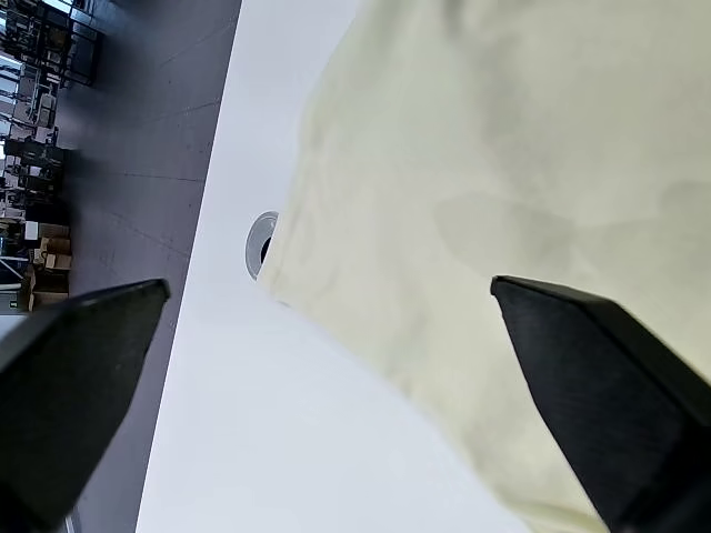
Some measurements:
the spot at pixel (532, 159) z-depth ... 150mm.
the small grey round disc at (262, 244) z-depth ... 308mm.
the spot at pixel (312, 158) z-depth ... 270mm.
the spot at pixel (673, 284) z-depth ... 112mm.
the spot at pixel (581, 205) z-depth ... 135mm.
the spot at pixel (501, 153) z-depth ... 161mm.
